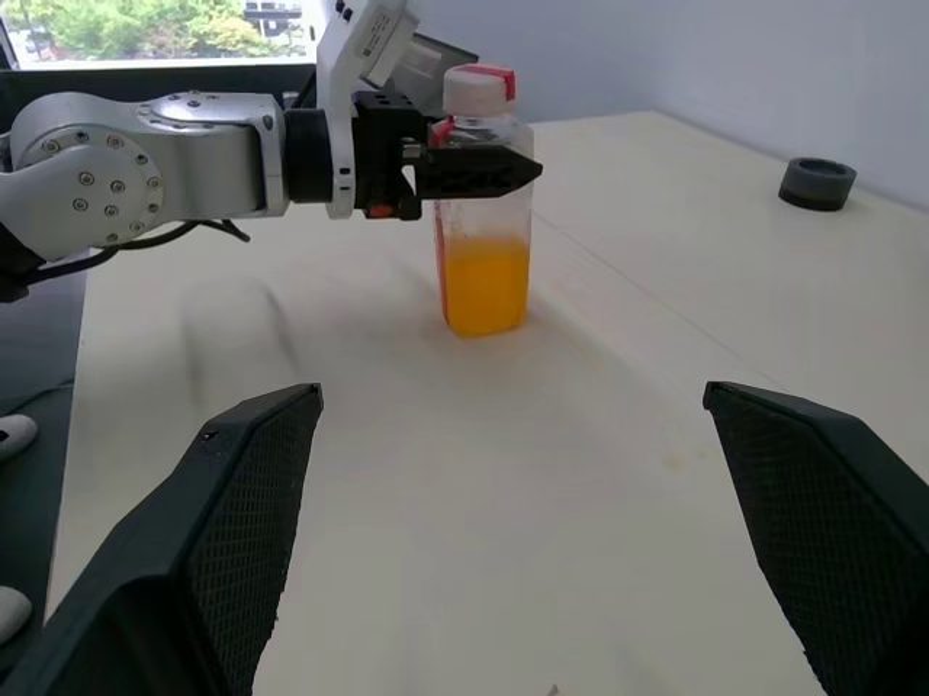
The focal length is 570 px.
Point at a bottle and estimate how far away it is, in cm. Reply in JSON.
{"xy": [482, 235], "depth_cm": 33.2}
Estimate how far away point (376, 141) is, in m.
0.295
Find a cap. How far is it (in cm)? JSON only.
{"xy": [479, 90], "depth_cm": 28.4}
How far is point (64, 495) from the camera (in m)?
0.269
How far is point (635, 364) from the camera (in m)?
0.362
